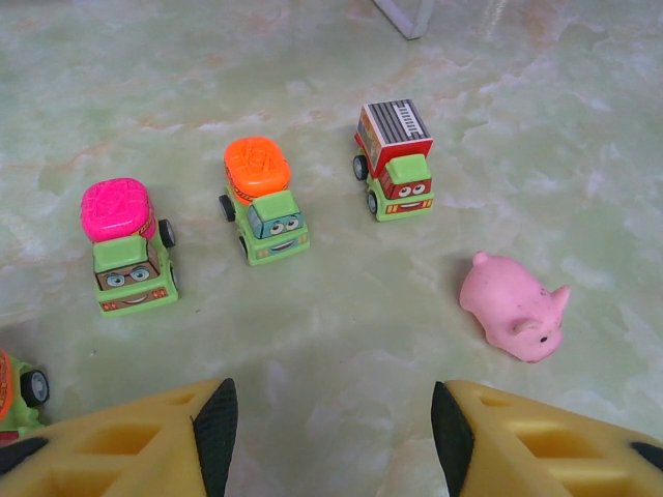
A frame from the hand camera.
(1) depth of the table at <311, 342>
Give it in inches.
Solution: 6.8 inches from the camera.
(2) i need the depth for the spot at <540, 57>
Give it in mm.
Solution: Estimated at 289 millimetres.
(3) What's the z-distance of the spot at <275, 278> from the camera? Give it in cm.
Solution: The camera is 18.6 centimetres from the spot at <275, 278>.
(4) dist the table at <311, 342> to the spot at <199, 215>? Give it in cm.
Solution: Around 8.3 centimetres.
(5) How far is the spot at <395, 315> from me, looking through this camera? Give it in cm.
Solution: Around 18.2 centimetres.
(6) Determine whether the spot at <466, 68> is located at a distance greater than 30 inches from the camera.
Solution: nope
